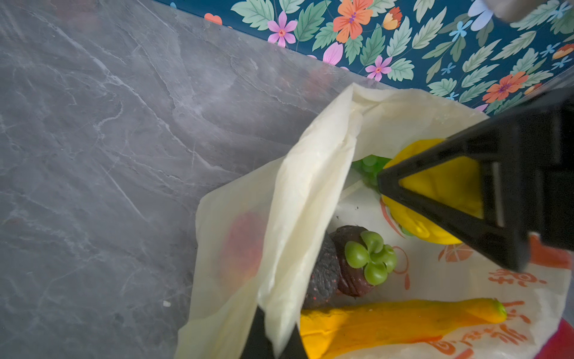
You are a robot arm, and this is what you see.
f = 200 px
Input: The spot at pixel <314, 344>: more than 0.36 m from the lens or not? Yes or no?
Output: No.
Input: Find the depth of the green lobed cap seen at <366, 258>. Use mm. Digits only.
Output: 177
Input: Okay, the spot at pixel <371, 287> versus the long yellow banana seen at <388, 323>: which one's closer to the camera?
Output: long yellow banana seen at <388, 323>
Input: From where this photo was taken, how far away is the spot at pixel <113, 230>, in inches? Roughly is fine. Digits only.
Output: 7
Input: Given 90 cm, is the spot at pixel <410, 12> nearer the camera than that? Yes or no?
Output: Yes.
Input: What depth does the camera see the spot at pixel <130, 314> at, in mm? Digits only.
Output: 148
